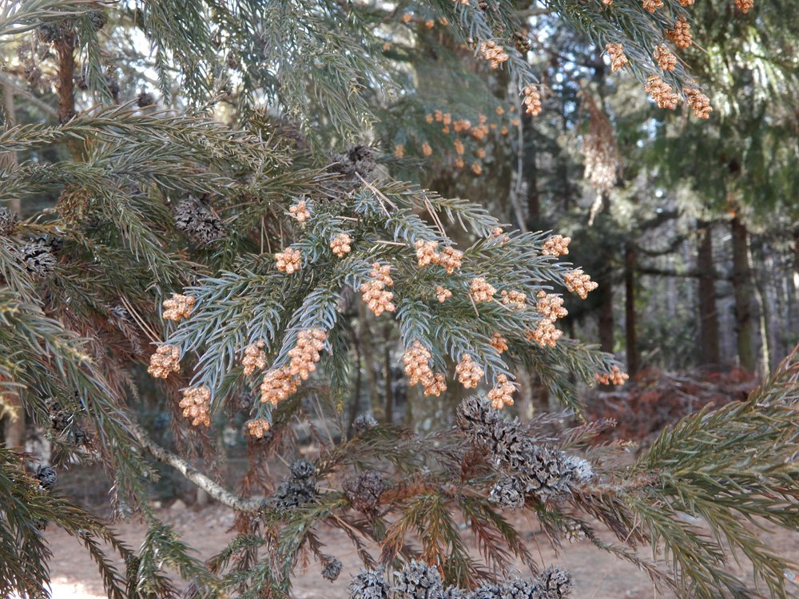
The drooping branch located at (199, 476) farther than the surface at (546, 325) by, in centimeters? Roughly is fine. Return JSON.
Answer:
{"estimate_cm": 15}
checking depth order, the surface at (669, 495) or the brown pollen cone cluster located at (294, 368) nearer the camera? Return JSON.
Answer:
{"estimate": "brown pollen cone cluster located at (294, 368)"}
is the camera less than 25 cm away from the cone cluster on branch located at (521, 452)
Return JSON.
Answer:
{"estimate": false}
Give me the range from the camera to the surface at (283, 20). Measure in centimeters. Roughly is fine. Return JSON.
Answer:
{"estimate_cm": 50}
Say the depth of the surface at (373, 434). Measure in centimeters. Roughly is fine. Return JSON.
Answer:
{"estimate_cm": 55}
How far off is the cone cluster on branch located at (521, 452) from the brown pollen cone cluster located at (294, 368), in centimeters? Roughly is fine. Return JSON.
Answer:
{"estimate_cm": 14}
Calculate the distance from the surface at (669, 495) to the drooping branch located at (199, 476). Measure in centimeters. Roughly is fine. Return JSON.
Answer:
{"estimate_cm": 26}
